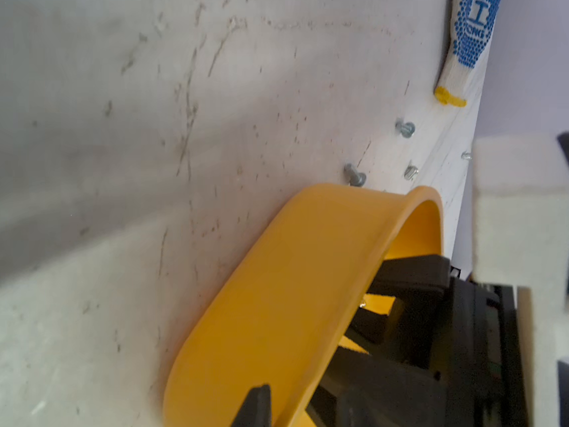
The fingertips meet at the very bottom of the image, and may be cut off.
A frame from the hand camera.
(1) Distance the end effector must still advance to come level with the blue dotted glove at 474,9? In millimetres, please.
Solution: 300 millimetres
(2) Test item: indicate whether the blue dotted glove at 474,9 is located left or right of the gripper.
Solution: Right
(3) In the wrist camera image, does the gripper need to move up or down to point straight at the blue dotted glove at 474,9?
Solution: Up
